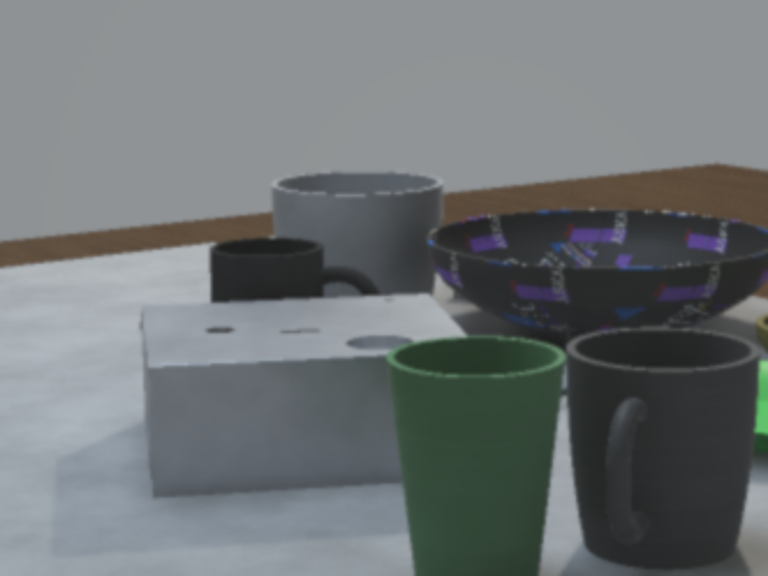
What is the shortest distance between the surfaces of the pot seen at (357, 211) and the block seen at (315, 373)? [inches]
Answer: 9in.
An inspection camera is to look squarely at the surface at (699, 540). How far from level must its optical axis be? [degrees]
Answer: 10°.
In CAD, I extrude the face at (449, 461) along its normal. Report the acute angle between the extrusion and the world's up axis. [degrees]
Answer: 83°.
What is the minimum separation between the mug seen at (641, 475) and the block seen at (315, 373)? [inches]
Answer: 3in.
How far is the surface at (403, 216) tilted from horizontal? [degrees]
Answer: 88°.
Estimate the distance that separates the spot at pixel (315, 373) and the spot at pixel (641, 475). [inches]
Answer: 8in.
